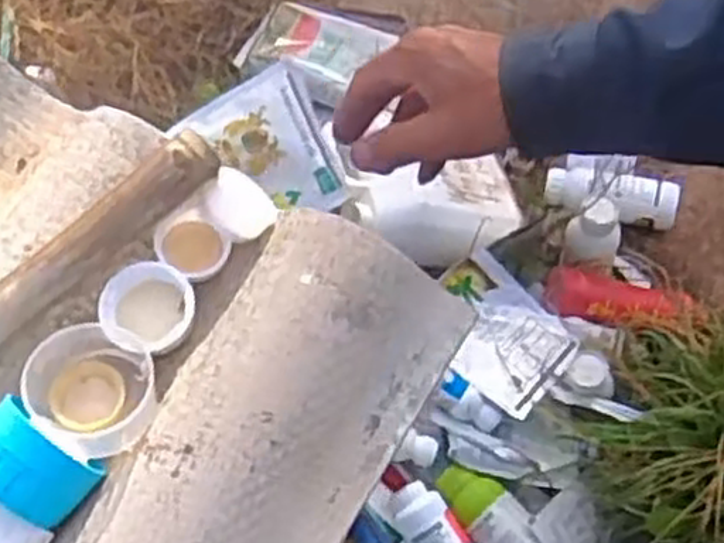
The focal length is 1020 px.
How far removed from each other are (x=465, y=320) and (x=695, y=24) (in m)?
0.172

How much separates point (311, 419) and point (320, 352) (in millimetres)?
30

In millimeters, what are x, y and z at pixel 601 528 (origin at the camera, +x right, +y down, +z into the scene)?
(276, 296, 1159)

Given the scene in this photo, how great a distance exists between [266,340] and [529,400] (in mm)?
762

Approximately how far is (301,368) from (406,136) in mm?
144

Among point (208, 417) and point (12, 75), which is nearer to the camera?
point (208, 417)

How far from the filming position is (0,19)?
1543 mm

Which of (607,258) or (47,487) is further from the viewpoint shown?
(607,258)

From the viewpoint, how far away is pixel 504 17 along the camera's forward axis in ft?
5.310

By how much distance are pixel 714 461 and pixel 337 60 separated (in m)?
0.821

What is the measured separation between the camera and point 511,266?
1.304m

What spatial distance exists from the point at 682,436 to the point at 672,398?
5.6 cm

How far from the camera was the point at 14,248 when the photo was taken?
1.639ft

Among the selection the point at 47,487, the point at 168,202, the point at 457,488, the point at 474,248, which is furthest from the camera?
the point at 474,248

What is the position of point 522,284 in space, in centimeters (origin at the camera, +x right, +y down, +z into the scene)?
(20.4, 1.7, 128.5)

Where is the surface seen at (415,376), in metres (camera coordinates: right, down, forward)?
(0.025, 0.049, 0.474)

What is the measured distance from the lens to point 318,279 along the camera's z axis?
468 millimetres

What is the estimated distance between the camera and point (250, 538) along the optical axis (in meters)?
0.440

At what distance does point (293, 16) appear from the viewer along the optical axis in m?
1.582

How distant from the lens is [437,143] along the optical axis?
52.3 centimetres

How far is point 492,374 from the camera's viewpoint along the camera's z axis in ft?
3.873

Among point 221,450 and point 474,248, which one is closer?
point 221,450

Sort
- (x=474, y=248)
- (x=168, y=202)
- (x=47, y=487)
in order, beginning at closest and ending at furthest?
(x=47, y=487) → (x=168, y=202) → (x=474, y=248)
